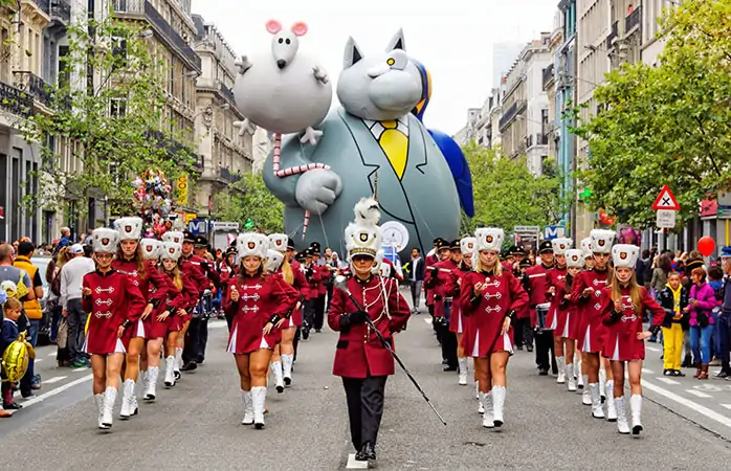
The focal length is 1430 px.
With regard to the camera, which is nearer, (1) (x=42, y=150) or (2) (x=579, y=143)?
(1) (x=42, y=150)

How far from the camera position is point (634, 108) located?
32781 millimetres

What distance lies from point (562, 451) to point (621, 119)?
2271cm

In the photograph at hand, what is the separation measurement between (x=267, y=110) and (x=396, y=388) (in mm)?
16744

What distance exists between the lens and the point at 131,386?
1346 centimetres

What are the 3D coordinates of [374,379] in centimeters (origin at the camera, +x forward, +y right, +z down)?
(1087, 7, 109)

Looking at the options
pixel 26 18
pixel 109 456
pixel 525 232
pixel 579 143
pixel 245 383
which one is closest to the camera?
pixel 109 456

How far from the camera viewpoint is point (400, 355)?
2206cm

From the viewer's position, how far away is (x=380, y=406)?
10.8 m

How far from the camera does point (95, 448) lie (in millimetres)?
11492

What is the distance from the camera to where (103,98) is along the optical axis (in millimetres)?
36031

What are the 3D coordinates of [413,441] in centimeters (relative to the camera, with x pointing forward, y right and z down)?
(1205, 40, 173)

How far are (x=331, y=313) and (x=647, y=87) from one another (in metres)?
22.0

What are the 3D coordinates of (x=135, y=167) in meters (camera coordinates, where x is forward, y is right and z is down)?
(36.84, -5.91, -1.74)

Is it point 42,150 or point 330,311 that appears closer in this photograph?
point 330,311

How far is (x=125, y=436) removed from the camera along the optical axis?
12203 mm

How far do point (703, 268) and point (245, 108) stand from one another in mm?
15495

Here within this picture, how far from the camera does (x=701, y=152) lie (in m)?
30.3

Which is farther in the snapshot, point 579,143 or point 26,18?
point 579,143

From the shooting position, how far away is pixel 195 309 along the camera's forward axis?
19.1 m

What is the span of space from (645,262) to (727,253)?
10761mm

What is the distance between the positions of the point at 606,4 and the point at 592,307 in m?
59.4

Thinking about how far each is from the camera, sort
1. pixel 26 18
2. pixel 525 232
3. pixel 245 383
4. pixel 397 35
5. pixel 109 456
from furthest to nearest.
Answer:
pixel 525 232 → pixel 26 18 → pixel 397 35 → pixel 245 383 → pixel 109 456
